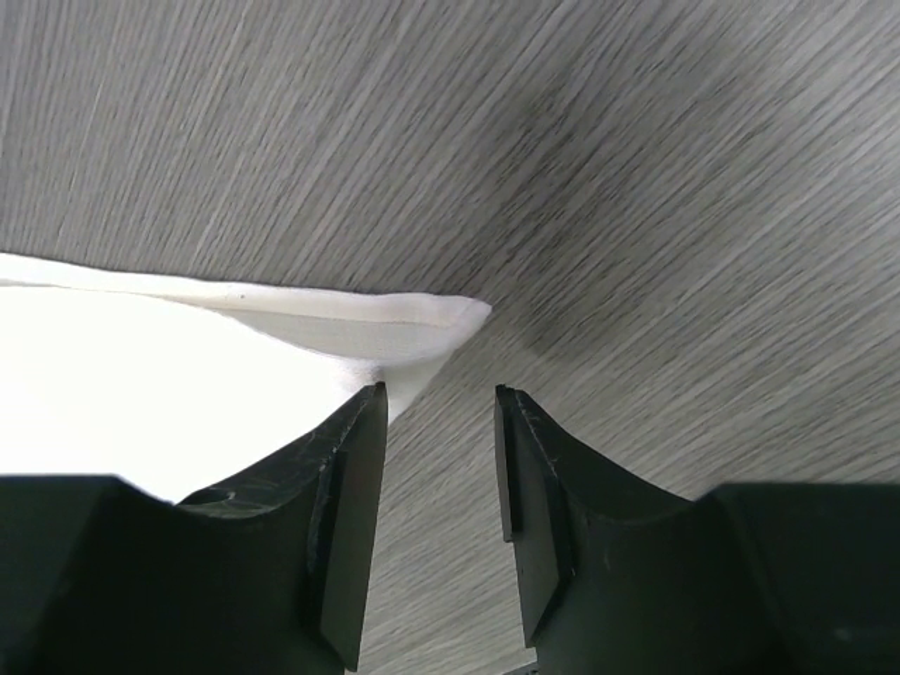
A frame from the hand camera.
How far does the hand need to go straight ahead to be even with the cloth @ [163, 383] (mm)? about 47mm
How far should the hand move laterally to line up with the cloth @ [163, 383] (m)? 0.115m left
